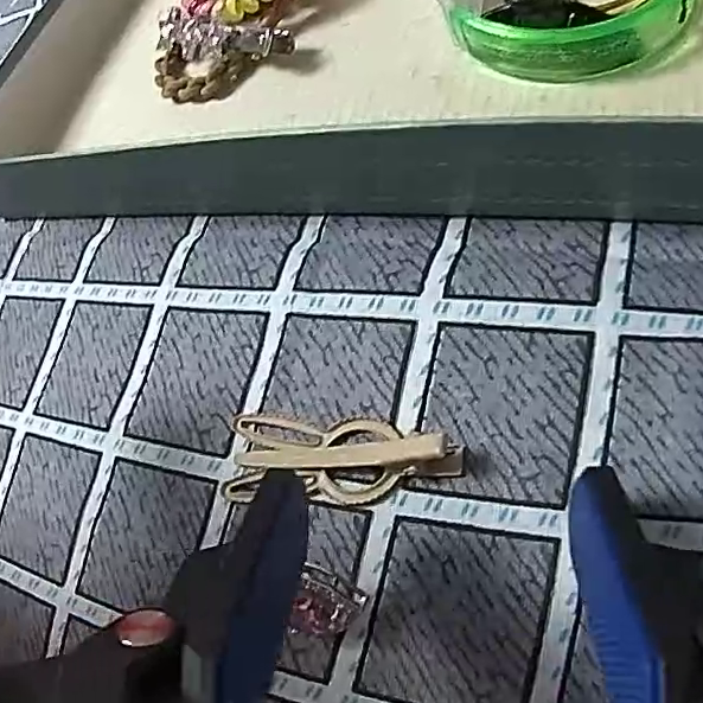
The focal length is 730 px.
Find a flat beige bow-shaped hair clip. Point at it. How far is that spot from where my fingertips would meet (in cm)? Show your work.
Where the fingertips would meet: pixel (440, 508), depth ≈ 12.9 cm
Flat beige bow-shaped hair clip: pixel (343, 447), depth ≈ 15.1 cm
Ahead = object depth - fingertip depth = 15.1 - 12.9 = 2.2 cm
Right of the fingertips ≈ -2.0 cm
Down from the fingertips ≈ -0.7 cm
Total distance = √(ahead² + right² + down²) = √(2.2² + (-2.0)² + (-0.7)²) = 3.1 cm
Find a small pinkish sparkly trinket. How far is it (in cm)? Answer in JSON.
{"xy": [325, 607], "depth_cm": 13.6}
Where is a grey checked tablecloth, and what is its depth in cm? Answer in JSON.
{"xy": [692, 376], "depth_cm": 13.7}
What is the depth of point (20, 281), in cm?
21.7
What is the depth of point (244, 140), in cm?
15.9
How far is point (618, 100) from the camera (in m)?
0.173
